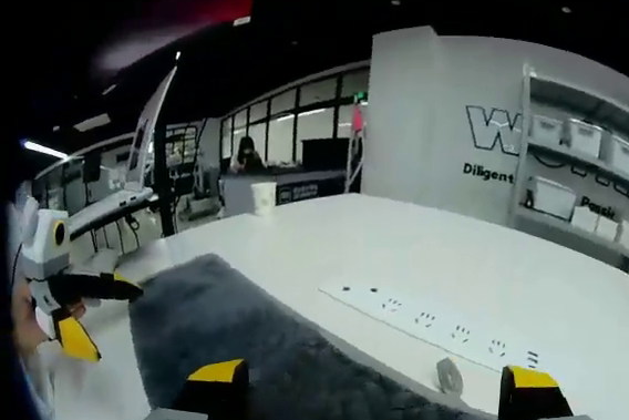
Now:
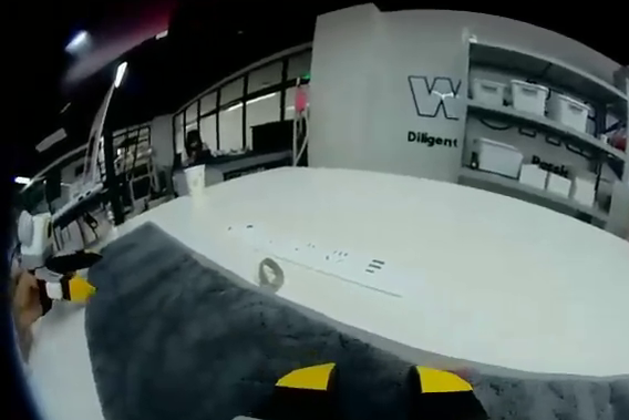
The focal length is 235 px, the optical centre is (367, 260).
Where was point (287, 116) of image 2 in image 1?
[340, 134]
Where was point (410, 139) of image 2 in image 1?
[466, 170]
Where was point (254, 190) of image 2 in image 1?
[339, 223]
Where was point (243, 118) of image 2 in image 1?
[293, 130]
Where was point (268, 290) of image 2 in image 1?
[454, 398]
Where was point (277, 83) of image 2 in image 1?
[330, 99]
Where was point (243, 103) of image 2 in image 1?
[294, 115]
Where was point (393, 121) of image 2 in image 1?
[449, 150]
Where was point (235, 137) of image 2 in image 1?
[284, 149]
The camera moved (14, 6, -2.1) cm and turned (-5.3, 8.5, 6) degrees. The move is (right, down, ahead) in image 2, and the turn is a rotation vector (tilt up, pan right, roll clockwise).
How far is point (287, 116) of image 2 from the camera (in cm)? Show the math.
In image 1: (340, 134)
Lens distortion: too large to triangulate
Estimated depth ≈ 305.8 cm
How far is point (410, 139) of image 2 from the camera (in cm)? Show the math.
In image 1: (466, 170)
Lens distortion: too large to triangulate
Estimated depth ≈ 217.1 cm
